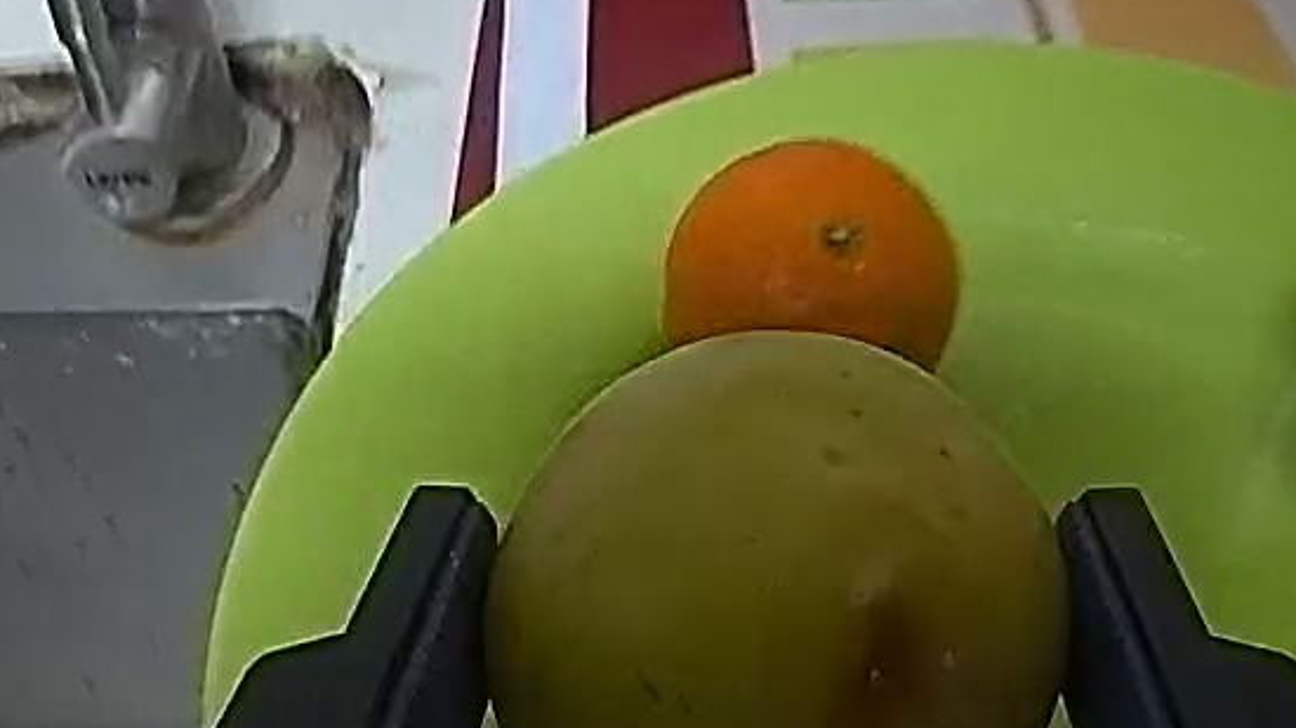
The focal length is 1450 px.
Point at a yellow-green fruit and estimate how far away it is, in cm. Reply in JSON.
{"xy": [771, 618], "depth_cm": 9.5}
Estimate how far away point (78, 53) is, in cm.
22.0
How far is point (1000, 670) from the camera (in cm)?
9.9
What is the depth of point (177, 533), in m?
0.292
